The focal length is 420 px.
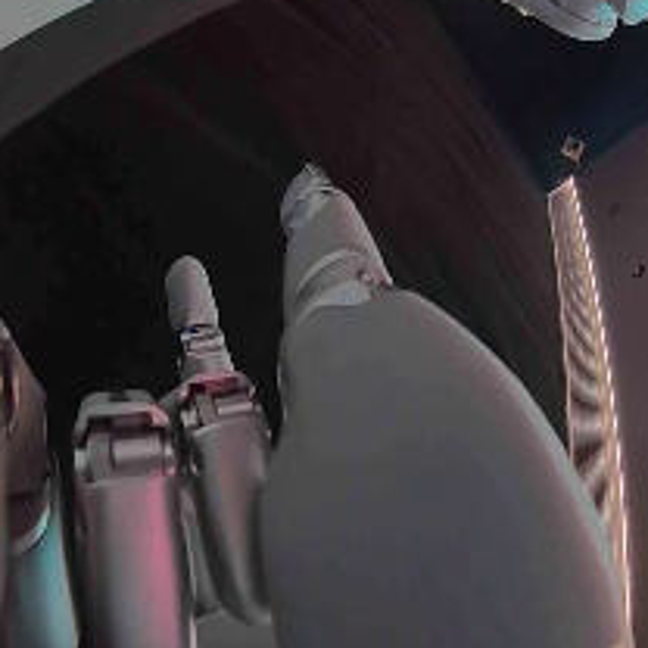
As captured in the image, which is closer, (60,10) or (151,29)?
(60,10)

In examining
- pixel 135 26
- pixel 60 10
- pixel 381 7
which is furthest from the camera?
pixel 381 7

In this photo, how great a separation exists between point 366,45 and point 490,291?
840mm

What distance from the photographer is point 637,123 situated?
88.16 inches

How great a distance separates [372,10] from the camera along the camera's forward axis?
1634 millimetres

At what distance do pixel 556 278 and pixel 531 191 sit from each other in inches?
21.77

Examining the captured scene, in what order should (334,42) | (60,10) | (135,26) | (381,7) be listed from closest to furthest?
(60,10), (135,26), (334,42), (381,7)

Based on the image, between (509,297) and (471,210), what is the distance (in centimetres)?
29.9

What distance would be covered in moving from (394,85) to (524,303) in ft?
2.805

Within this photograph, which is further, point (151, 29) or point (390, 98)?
point (390, 98)

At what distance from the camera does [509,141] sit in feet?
8.142

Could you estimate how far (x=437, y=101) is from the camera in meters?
1.735

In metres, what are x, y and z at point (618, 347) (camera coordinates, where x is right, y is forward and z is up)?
(1.265, 1.555, -0.066)

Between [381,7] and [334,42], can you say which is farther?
[381,7]

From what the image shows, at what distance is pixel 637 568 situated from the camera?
1012 mm

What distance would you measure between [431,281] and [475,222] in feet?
1.732

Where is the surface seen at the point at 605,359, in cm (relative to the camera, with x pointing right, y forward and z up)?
(121.5, 157.9, -11.0)

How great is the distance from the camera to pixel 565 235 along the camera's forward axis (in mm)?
2313

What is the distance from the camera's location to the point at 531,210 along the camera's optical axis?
7.354 ft

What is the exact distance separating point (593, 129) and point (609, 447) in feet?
6.296

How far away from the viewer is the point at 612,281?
1.780 metres

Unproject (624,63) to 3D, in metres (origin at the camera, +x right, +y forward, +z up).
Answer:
(1.907, 2.106, 1.340)

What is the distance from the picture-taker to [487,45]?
2.403 metres
